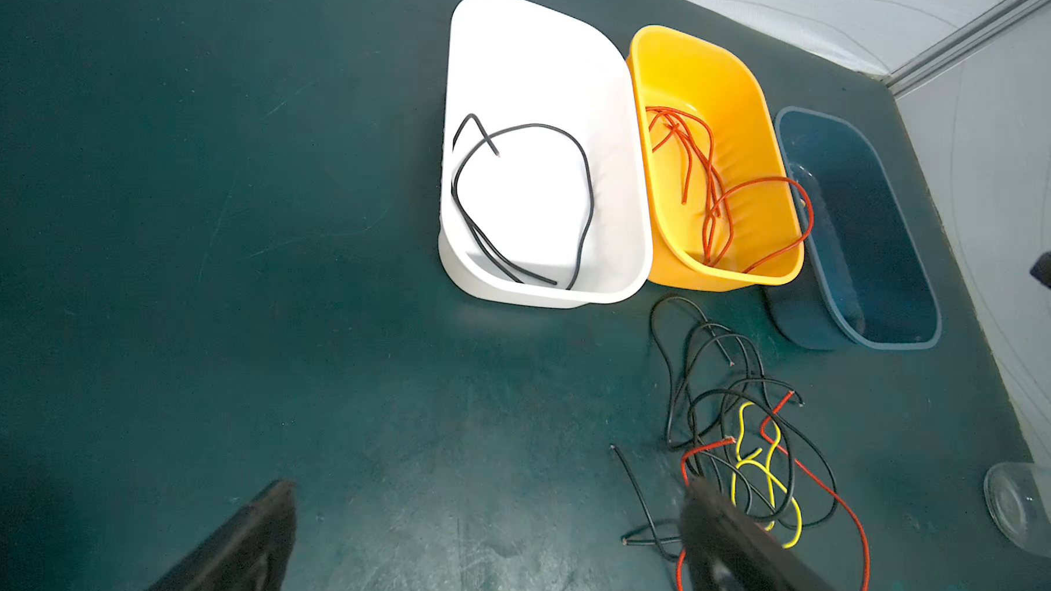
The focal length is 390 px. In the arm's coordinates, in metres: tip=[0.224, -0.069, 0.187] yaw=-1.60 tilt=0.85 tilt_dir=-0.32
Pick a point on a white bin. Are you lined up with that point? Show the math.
White bin: at (536, 67)
Where the gripper would land if it went straight down: (396, 459)
Gap right in the picture ≈ 0.109 m
Gap up in the picture ≈ 0.324 m
Picture right, in the arm's axes = (cos(yaw), sin(yaw)) = (cos(-1.60), sin(-1.60)) = (-0.029, -1.000)
Picture up, in the arm's axes = (-sin(yaw), cos(yaw)) = (1.000, -0.029)
Move = gap right · picture right + gap up · picture up = 0.109 · (-0.029, -1.000) + 0.324 · (1.000, -0.029) = (0.321, -0.118) m
Goal = tip + move = (0.224, -0.069) + (0.321, -0.118) = (0.545, -0.187) m
Length of the move = √(0.321² + (-0.118)²) = 0.342 m
Lined up (within 0.02 m)? 0.342 ≥ 0.02, so no
